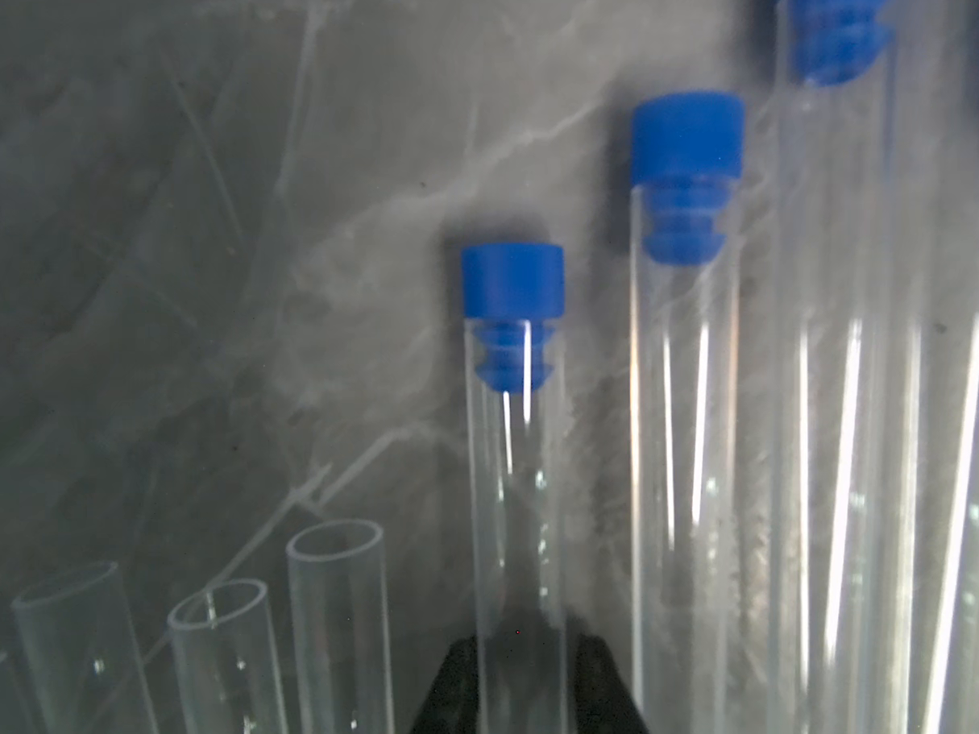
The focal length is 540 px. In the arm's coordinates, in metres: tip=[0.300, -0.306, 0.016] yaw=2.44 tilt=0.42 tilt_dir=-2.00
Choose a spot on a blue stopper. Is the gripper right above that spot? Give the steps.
Blue stopper: at (686, 127)
Going straight down, the gripper lands at: (544, 662)
Error right in the image ≈ 0.022 m
Error up in the image ≈ 0.081 m
Image right, in the arm's axes = (cos(yaw), sin(yaw)) = (cos(2.44), sin(2.44)) = (-0.764, 0.645)
Image up, in the arm's axes = (-sin(yaw), cos(yaw)) = (-0.645, -0.764)
Move = error right · image right + error up · image up = 0.022 · (-0.764, 0.645) + 0.081 · (-0.645, -0.764) = (-0.069, -0.048) m
Target = tip + move = (0.300, -0.306) + (-0.069, -0.048) = (0.231, -0.354) m
Distance to move = √((-0.069)² + (-0.048)²) = 0.084 m
Lined up (within 0.02 m)? 0.084 ≥ 0.02, so no
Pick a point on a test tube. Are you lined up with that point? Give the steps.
Test tube: at (515, 275)
Going straight down, the gripper lands at: (544, 662)
Error right in the image ≈ -0.003 m
Error up in the image ≈ 0.063 m
Image right, in the arm's axes = (cos(yaw), sin(yaw)) = (cos(2.44), sin(2.44)) = (-0.764, 0.645)
Image up, in the arm's axes = (-sin(yaw), cos(yaw)) = (-0.645, -0.764)
Move = error right · image right + error up · image up = -0.003 · (-0.764, 0.645) + 0.063 · (-0.645, -0.764) = (-0.038, -0.050) m
Target = tip + move = (0.300, -0.306) + (-0.038, -0.050) = (0.262, -0.356) m
Distance to move = √((-0.038)² + (-0.050)²) = 0.063 m
Lined up (within 0.02 m)? 0.063 ≥ 0.02, so no
